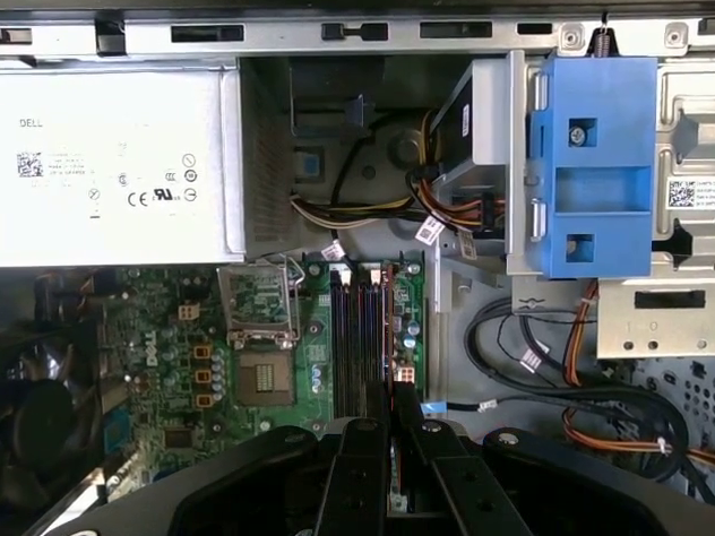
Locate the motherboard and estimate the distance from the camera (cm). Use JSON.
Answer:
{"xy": [166, 371], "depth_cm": 33.0}

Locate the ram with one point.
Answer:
(394, 460)

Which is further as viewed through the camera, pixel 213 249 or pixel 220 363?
pixel 220 363

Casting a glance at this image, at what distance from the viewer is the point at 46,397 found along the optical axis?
0.235 metres

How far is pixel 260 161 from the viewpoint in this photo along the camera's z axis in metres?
0.212

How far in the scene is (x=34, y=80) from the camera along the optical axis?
17.6cm

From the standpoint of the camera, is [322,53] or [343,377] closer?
[322,53]

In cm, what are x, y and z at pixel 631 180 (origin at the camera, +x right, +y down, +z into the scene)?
(10.7, -3.4, 17.2)

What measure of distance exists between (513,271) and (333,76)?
10.5 centimetres

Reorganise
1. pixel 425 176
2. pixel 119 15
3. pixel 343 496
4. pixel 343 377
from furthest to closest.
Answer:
pixel 343 377 > pixel 425 176 > pixel 119 15 > pixel 343 496

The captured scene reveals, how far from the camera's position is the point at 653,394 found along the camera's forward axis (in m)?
0.282

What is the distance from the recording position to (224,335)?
0.327 metres

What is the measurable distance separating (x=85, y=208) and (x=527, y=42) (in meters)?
0.184

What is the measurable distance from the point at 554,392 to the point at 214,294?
25.6 cm

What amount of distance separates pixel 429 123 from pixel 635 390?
0.220 meters

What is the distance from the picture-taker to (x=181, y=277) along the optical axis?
0.324 m

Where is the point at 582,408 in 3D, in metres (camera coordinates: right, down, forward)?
(0.155, 0.097, 0.304)

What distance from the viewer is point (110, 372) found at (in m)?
0.329

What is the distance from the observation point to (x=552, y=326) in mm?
336
